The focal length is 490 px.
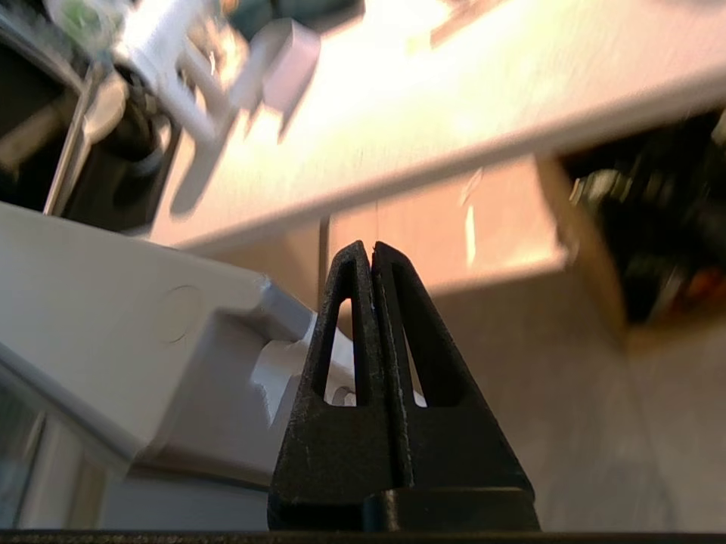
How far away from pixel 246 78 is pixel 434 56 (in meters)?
0.282

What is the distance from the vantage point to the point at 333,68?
0.696 metres

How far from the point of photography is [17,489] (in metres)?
0.604

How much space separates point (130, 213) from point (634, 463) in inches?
44.39

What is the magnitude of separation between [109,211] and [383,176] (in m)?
0.509

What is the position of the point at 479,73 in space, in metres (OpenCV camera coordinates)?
(0.132, -0.227, 0.567)

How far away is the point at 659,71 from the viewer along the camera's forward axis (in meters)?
0.470

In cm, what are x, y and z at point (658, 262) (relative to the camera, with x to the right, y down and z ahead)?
(65.6, -2.1, 113.0)

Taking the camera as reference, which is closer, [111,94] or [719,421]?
[111,94]

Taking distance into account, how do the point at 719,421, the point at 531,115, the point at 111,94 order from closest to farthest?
the point at 531,115 < the point at 111,94 < the point at 719,421

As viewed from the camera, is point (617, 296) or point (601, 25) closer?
point (601, 25)

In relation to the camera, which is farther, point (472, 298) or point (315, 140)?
point (472, 298)

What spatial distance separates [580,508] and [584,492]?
1.41 inches

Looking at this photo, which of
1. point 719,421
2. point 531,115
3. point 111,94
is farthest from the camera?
point 719,421

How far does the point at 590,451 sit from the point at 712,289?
17.06 inches

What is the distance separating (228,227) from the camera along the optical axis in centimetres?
65.1

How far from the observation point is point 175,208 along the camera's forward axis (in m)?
0.722

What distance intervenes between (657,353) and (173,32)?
3.838ft

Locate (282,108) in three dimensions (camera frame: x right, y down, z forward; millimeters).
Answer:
(-116, -232, 684)

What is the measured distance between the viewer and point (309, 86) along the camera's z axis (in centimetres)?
70.2

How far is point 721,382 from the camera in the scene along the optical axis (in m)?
1.077

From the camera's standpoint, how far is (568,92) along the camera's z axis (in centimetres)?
50.3

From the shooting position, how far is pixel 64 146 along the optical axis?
91.1 centimetres
